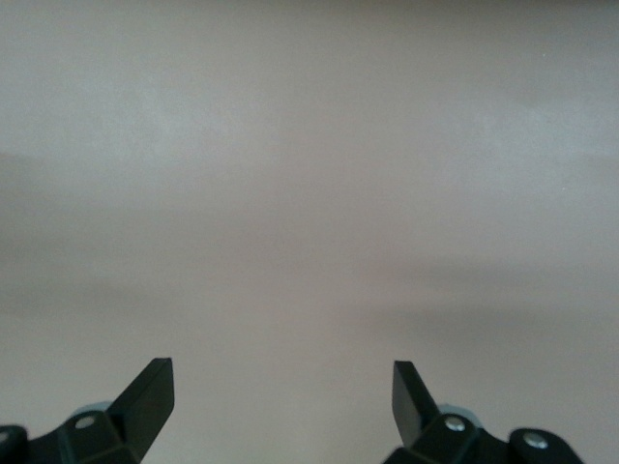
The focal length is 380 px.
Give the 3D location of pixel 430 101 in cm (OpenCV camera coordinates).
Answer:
(17.1, -19.0, 53.5)

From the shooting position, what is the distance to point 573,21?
51.7 cm

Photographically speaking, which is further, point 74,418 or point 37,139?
point 37,139

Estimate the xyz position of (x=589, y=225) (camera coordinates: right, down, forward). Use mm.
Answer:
(419, -12, 559)

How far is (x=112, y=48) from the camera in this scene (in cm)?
52.9

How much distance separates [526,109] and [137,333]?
26.71 inches

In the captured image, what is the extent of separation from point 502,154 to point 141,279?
57.6 centimetres

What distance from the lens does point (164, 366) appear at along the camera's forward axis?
5.61 inches

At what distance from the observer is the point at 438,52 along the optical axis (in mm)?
525

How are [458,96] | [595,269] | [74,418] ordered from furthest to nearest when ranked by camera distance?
[595,269] → [458,96] → [74,418]

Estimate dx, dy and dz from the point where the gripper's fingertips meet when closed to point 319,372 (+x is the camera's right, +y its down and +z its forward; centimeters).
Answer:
(2.3, 16.3, 43.4)

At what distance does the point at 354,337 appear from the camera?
0.589 m

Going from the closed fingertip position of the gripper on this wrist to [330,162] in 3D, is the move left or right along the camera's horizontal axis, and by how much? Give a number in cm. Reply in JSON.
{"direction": "right", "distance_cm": 3.8}

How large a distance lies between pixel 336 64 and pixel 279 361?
0.457m

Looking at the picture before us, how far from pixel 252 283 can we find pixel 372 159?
0.852 ft

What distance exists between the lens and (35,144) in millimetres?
549

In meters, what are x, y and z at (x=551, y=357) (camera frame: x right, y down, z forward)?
(0.382, 0.197, 0.590)

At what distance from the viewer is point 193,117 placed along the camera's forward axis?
542 mm

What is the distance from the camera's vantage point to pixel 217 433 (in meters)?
0.615

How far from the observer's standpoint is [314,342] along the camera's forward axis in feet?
1.937

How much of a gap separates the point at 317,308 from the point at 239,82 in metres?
0.355

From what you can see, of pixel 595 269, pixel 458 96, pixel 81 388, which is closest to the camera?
pixel 458 96

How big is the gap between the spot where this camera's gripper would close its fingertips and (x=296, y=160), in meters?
0.420

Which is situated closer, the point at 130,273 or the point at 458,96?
the point at 458,96

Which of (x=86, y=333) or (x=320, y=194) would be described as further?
(x=86, y=333)

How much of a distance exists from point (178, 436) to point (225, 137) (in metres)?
0.492

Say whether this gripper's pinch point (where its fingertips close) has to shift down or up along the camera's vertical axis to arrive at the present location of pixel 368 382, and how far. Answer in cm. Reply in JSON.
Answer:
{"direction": "down", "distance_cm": 18.0}
